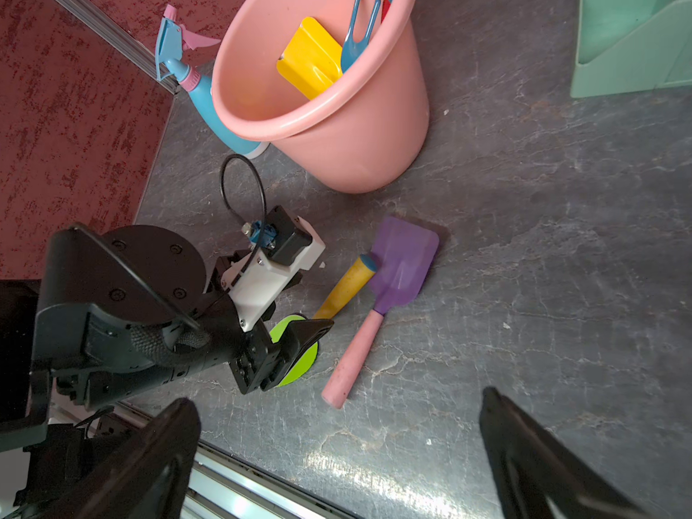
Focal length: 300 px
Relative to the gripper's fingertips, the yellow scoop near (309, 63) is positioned 3.6 centimetres left, 10.4 centimetres up and 36.8 centimetres forward.
